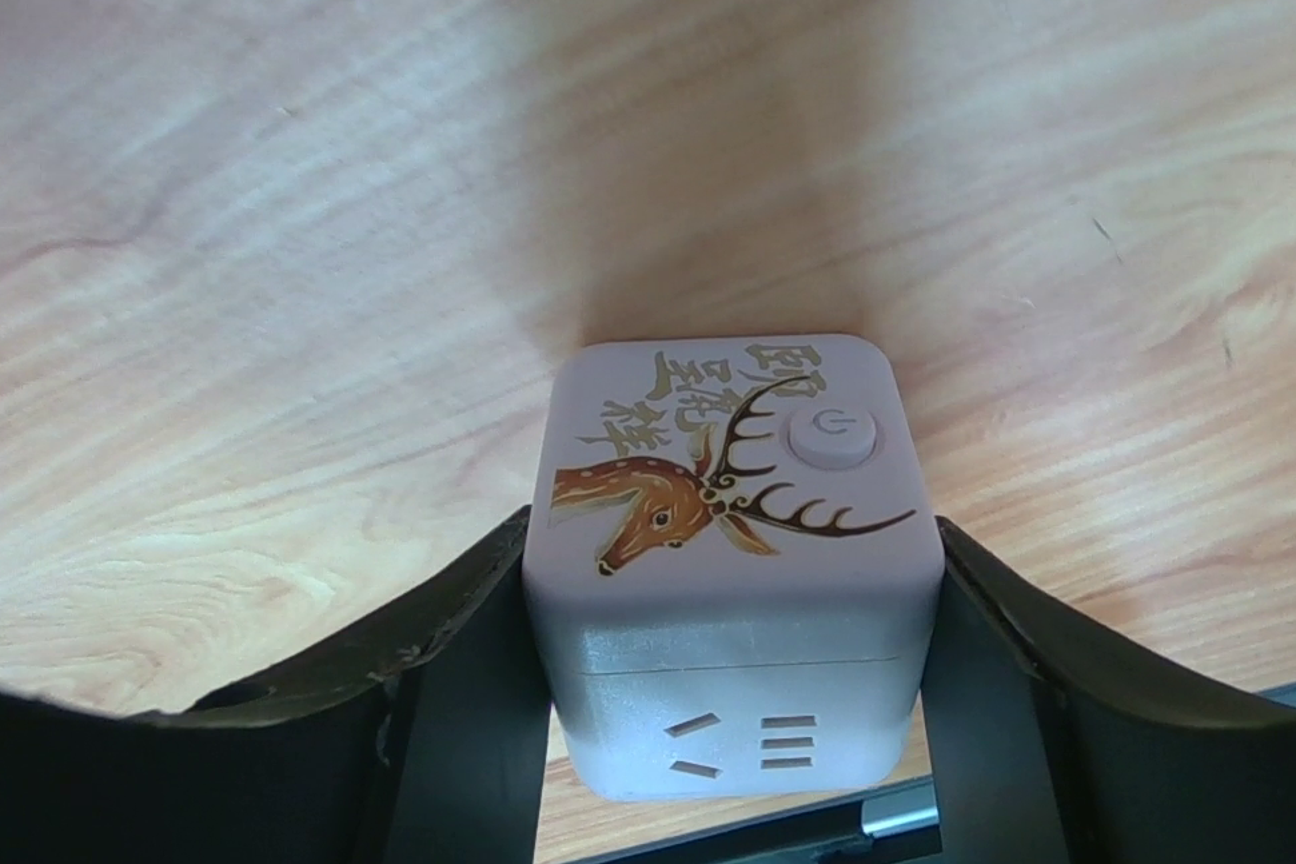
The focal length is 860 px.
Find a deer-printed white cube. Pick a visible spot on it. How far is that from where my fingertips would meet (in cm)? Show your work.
Where the fingertips would meet: at (739, 528), depth ≈ 14.9 cm
Deer-printed white cube: at (733, 556), depth ≈ 11.0 cm
Forward = object depth - fingertip depth = 11.0 - 14.9 = -3.9 cm
Right of the fingertips ≈ -0.1 cm
Down from the fingertips ≈ -0.1 cm
Distance = √(forward² + right² + down²) = √((-3.9)² + (-0.1)² + (-0.1)²) = 3.9 cm
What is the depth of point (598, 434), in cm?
12.8
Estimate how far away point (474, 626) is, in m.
0.096
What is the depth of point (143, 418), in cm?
15.6
